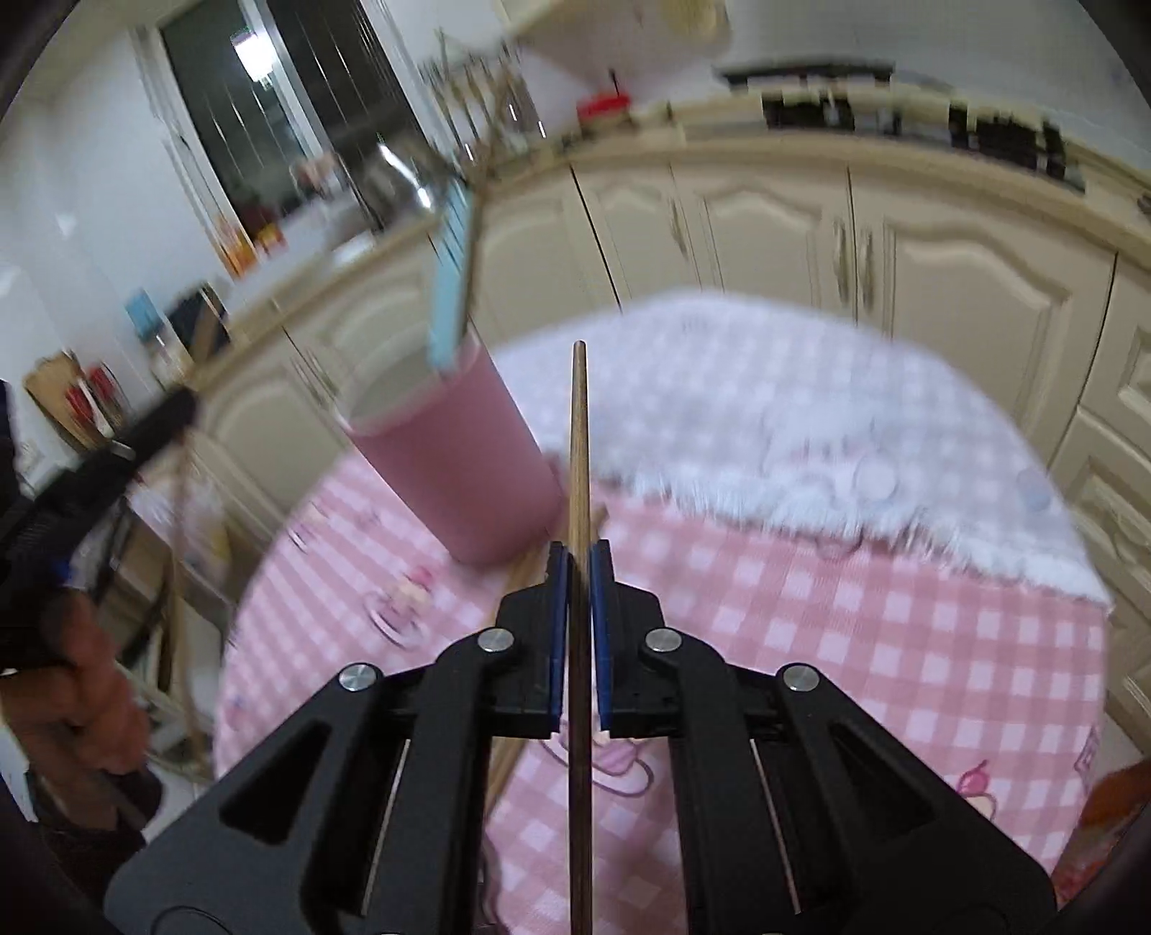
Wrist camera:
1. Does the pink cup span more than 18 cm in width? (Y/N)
N
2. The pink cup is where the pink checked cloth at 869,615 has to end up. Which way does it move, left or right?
Left
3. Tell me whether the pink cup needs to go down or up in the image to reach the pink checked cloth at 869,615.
Down
